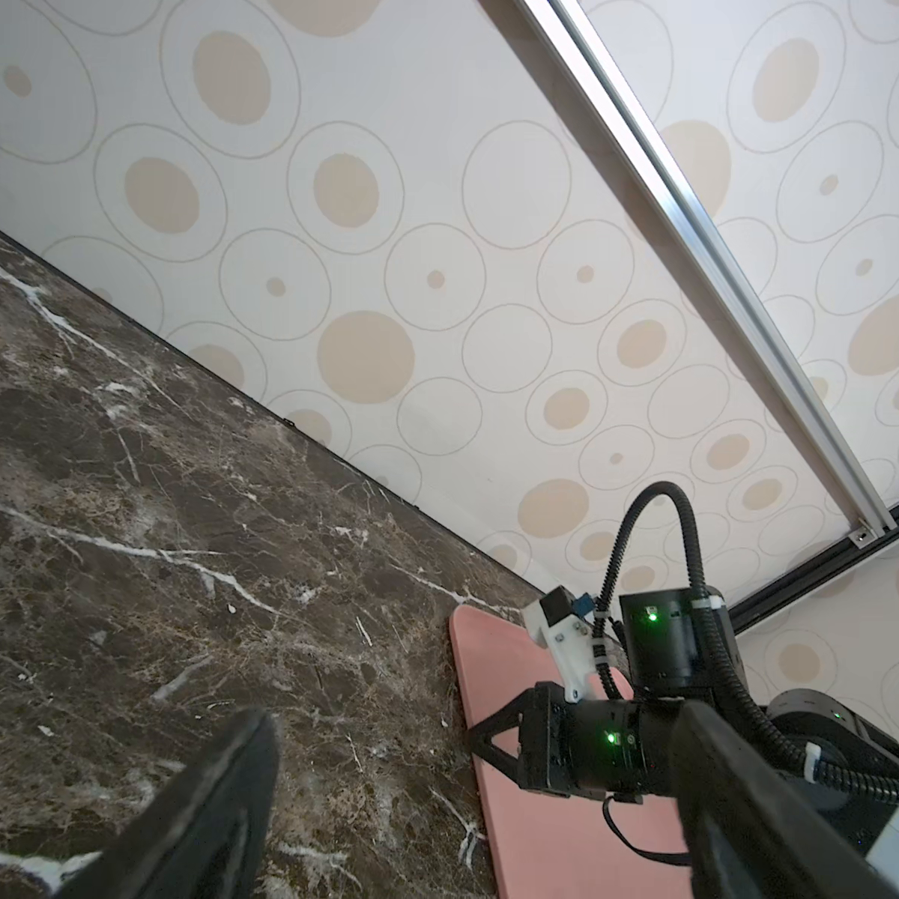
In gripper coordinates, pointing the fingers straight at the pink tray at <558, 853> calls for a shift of 8.0 cm to the right and 40.3 cm down.
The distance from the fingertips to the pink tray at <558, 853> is 44.9 cm.
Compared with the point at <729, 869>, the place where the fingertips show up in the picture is higher.
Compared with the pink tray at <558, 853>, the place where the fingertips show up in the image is higher.
